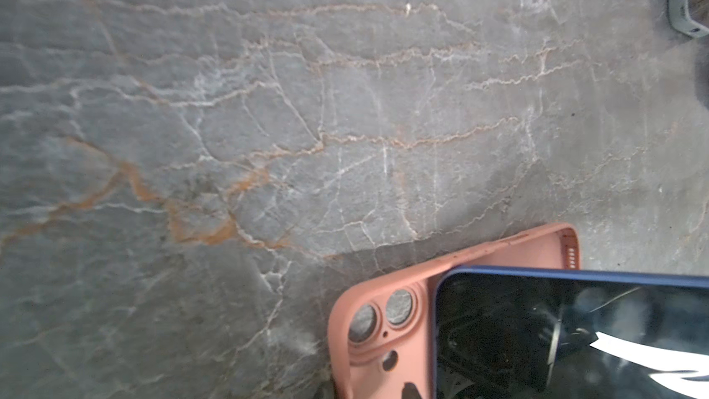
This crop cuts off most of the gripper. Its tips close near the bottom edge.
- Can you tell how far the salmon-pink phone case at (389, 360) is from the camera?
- 10.9 cm
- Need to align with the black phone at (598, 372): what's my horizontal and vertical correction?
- right by 7.6 cm / up by 0.9 cm
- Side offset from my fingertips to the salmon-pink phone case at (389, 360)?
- right by 1.0 cm
